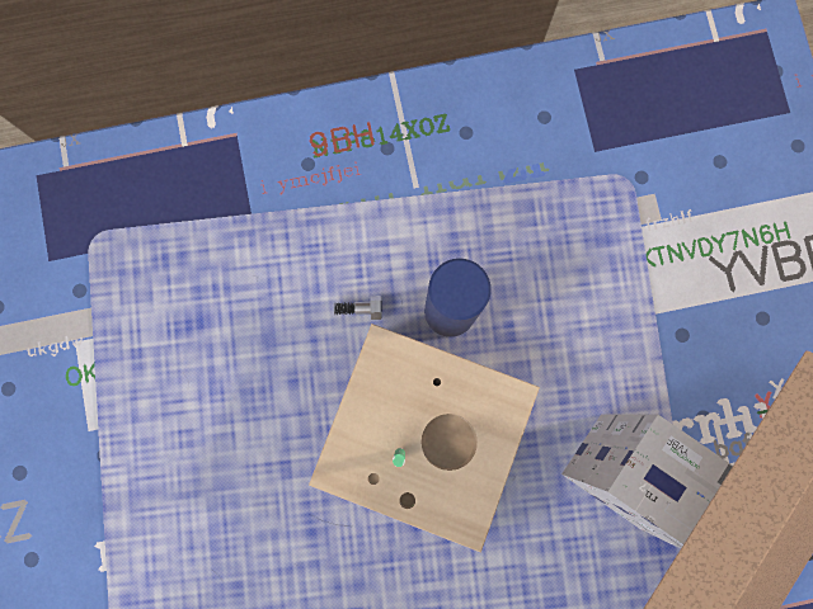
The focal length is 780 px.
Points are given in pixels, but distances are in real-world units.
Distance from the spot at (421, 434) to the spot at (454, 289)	0.080 m
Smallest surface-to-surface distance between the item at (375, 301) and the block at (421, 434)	0.008 m
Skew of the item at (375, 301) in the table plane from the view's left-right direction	2°
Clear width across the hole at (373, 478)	0.006 m
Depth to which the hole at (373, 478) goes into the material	0.004 m
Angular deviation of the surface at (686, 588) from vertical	60°
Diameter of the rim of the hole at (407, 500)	0.008 m
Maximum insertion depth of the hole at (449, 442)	0.019 m
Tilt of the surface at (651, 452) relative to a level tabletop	0°
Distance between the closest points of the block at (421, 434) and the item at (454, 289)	0.013 m
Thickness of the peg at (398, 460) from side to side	0.005 m
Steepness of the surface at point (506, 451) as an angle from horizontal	0°
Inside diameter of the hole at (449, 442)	0.029 m
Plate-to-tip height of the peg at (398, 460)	0.067 m
